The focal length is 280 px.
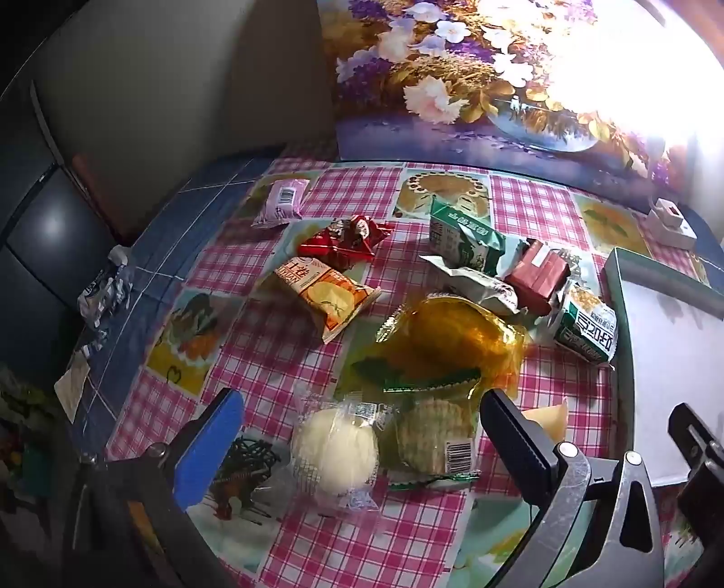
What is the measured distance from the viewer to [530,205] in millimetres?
283

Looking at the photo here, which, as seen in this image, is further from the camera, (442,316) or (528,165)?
(528,165)

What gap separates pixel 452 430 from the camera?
0.16m

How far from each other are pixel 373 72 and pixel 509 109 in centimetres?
19.6

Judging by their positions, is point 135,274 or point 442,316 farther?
point 135,274

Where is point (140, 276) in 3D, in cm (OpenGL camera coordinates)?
(-38.6, 6.1, -37.2)

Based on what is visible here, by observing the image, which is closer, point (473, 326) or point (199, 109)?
point (473, 326)

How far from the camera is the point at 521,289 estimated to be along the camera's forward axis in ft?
0.67

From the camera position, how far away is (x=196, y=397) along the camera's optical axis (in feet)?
0.76

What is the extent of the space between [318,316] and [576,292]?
0.725 ft

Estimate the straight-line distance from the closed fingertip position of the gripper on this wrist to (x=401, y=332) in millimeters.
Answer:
72

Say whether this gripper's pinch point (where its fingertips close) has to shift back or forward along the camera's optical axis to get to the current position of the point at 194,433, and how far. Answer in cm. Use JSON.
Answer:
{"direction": "back", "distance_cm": 6.1}

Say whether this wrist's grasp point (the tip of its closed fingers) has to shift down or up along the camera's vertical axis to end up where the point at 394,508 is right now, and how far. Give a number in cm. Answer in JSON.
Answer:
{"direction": "down", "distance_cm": 10.3}

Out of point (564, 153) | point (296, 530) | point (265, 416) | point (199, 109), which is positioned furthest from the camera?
point (199, 109)

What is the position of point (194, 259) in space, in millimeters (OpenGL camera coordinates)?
(-244, 75, -351)

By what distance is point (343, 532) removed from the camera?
5.97 inches

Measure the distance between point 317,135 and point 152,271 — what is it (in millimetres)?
413

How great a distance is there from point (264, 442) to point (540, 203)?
0.40 meters

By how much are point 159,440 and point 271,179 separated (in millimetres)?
424

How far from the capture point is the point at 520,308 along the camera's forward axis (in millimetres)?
213

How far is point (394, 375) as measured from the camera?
0.697 ft

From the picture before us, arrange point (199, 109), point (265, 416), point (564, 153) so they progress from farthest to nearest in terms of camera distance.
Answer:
point (199, 109)
point (564, 153)
point (265, 416)

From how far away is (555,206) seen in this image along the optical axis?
0.28m

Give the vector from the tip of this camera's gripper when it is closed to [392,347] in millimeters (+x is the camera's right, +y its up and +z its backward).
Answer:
(26, 5, -94)

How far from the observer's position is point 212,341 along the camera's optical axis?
0.26 meters

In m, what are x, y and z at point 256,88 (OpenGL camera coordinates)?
(-0.222, 0.472, -0.417)

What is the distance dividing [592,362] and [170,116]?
96.5 centimetres
